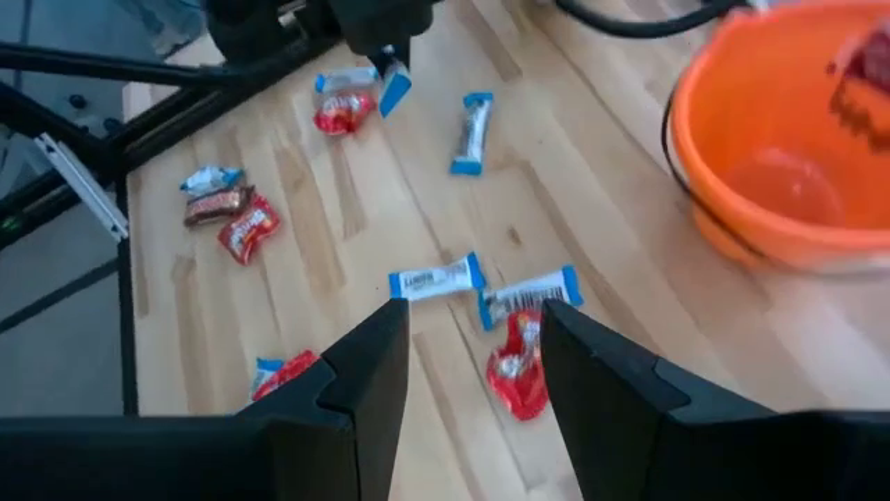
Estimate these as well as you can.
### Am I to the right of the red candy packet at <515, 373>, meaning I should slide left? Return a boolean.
False

